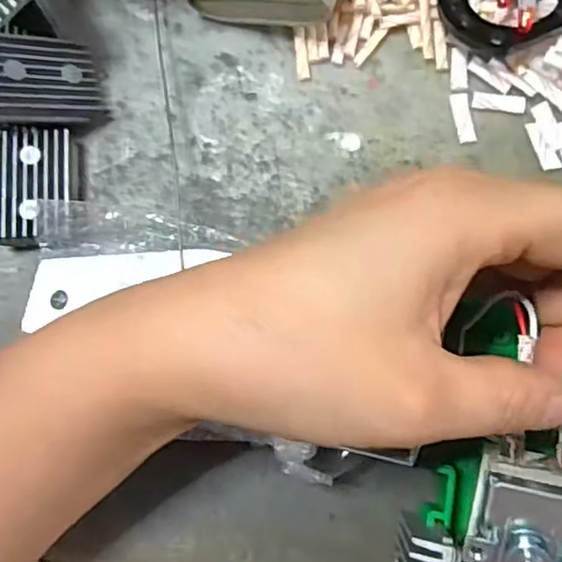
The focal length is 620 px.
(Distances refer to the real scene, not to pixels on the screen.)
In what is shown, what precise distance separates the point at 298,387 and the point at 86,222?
0.443ft

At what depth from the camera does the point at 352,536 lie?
23.1 centimetres

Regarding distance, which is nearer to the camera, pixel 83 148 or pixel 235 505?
pixel 235 505

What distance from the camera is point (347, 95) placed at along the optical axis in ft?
0.85

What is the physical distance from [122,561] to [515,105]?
235mm

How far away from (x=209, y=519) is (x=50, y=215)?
13.2 cm

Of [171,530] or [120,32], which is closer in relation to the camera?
[171,530]

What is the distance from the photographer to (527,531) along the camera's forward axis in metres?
0.19

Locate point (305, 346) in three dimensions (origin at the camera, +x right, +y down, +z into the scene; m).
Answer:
(0.005, 0.015, 0.143)

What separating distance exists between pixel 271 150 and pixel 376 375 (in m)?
0.14

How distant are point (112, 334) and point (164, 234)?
0.289 ft

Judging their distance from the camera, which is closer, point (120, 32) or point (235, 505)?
point (235, 505)

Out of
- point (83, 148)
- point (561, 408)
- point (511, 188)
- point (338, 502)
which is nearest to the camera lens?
point (511, 188)

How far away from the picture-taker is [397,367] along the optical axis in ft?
0.47

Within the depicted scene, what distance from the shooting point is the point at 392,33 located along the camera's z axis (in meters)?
0.26

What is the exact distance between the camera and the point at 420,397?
0.465ft

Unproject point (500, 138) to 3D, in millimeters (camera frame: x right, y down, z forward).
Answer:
(89, -58, 254)

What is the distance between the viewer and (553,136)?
24.9cm

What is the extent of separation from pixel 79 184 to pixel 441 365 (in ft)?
0.57

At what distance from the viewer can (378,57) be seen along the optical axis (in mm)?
262

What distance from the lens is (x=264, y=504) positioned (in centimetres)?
23.2

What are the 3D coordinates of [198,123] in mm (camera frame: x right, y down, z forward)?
(-35, -67, 261)

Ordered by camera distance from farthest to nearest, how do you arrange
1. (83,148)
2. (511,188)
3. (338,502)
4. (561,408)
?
(83,148), (338,502), (561,408), (511,188)
